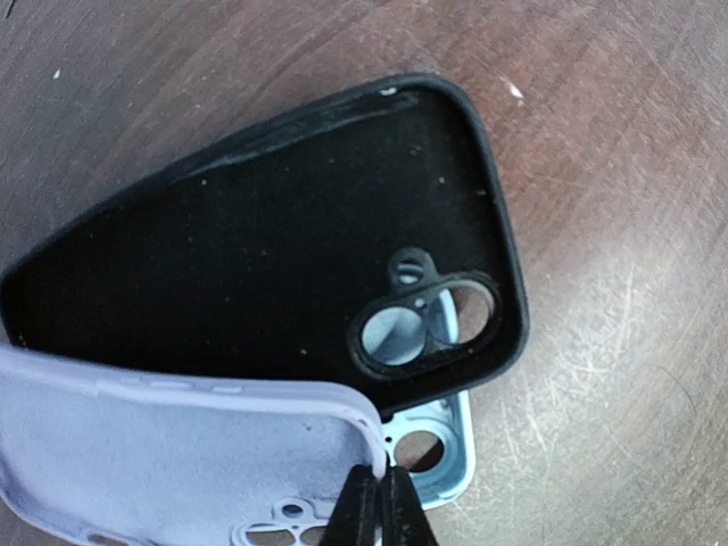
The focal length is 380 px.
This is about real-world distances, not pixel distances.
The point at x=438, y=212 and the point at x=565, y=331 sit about 0.064 m from each other.
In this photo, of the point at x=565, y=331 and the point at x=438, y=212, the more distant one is the point at x=565, y=331.
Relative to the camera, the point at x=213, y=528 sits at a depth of 0.090 m.
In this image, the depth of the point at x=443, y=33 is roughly 0.108 m.
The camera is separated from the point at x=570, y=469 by 0.118 m.
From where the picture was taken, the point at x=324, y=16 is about 0.107 m away.
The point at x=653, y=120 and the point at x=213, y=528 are 0.207 m apart.
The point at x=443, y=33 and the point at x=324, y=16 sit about 0.040 m from each other.
